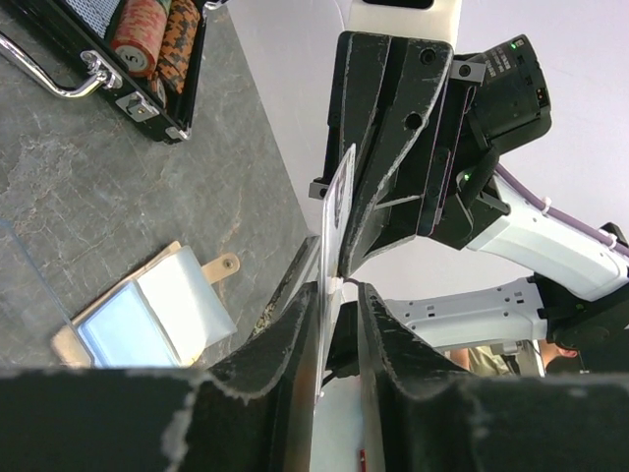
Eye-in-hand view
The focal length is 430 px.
How far from the camera would you say the spot at x=354, y=101 is? Answer in cm. Format: JSON
Answer:
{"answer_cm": 20.7}
From where this photo was taken, how far away is the spot at x=403, y=298? Answer in cm. Format: JSON
Answer:
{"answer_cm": 89.2}
what's the real distance the spot at x=354, y=101 to the spot at x=203, y=206
Answer in cm. Format: JSON
Answer:
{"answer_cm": 32.5}
What's the range from the camera to the spot at x=423, y=240? Answer in cm. Format: JSON
Answer:
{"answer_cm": 82.4}
How far are the spot at x=403, y=298 and the spot at x=474, y=216 from each other? Answer in cm. Format: JSON
Answer:
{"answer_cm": 56.7}
camera to the spot at x=474, y=216 distance pls
Answer in cm. Format: JSON
Answer:
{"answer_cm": 34.7}
Checking: how far is the spot at x=290, y=290 from my camera right now? Answer in cm. Format: JSON
Answer:
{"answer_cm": 66.9}
